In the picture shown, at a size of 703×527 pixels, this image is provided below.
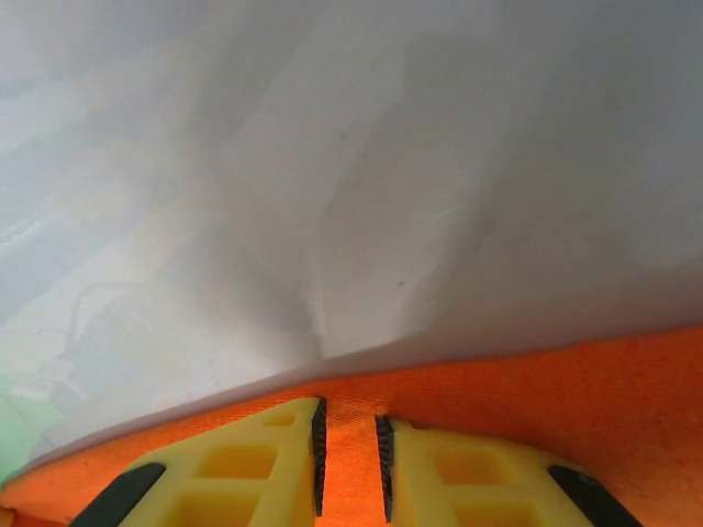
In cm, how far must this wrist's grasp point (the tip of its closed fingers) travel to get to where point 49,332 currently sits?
10.5

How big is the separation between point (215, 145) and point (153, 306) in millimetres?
53

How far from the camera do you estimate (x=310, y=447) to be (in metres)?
0.072

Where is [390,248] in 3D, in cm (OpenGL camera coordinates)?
(0.6, 0.2, -6.6)

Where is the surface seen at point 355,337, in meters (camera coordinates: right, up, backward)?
(0.001, -0.014, -0.082)

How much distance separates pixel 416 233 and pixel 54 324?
0.402ft

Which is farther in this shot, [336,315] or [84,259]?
[84,259]

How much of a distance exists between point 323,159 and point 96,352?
0.111 m

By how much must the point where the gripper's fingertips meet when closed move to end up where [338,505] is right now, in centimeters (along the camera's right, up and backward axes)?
(-0.4, -3.0, -1.9)

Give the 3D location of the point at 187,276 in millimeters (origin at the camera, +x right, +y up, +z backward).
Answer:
(-34, -3, -89)

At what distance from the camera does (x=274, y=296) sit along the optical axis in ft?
0.273

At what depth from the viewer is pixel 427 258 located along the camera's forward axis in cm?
6.4

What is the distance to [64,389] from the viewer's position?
16.4 centimetres

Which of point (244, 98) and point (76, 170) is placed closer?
point (244, 98)

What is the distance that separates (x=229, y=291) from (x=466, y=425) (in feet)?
0.168

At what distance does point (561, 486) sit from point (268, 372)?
64mm

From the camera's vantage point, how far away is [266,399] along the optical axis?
0.346 feet

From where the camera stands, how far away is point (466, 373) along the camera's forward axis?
0.071m

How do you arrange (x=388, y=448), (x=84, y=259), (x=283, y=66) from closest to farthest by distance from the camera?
1. (x=283, y=66)
2. (x=388, y=448)
3. (x=84, y=259)

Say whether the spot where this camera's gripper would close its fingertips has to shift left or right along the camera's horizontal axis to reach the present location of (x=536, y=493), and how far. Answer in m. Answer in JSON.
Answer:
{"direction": "right", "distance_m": 0.024}

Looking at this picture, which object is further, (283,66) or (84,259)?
(84,259)

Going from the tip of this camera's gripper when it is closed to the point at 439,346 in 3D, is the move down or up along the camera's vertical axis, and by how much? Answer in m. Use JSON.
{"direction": "up", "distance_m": 0.019}

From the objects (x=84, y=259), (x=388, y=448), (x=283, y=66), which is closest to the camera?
(x=283, y=66)

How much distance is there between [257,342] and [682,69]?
0.083 metres

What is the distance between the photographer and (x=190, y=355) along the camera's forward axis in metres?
0.109

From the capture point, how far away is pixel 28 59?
6.9 centimetres

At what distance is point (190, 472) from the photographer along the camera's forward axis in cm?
6.2
